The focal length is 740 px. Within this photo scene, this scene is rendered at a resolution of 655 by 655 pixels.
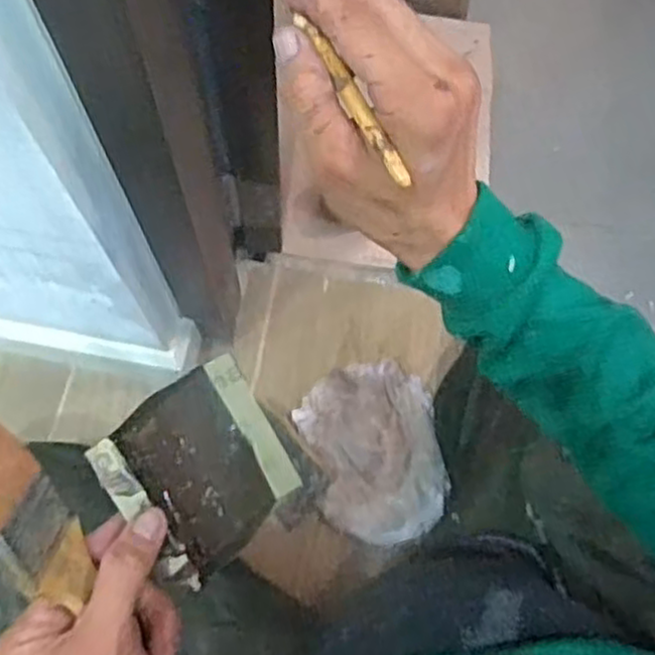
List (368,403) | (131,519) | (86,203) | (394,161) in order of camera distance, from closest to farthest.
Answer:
(394,161) → (131,519) → (86,203) → (368,403)

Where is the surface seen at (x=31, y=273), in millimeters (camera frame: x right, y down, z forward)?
(-237, -47, 595)

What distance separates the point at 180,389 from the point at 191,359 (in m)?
0.39

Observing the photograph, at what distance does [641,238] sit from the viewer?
0.95 meters

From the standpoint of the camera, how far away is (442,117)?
275 millimetres

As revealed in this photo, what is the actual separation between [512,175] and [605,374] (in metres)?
0.70

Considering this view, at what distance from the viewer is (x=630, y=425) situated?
344mm

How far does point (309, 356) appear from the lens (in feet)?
2.86

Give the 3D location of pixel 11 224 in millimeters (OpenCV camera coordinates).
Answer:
(-211, -71, 488)

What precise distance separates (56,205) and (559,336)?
0.966 ft

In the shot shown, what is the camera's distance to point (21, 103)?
0.34 m

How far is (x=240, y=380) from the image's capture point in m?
0.42

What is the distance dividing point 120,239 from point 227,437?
0.19 m

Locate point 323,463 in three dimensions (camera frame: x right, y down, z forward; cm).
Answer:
(-0.4, 13.2, 82.5)

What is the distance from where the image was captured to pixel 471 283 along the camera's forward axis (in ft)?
1.10

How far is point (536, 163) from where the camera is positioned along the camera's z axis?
3.211 ft

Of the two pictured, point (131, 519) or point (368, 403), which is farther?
point (368, 403)

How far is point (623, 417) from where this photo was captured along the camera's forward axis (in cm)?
34.4

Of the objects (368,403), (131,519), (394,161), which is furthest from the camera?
(368,403)

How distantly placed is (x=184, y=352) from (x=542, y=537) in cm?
39.0

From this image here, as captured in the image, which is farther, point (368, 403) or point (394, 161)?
point (368, 403)

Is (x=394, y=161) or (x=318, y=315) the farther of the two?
(x=318, y=315)

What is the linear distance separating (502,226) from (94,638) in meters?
0.26
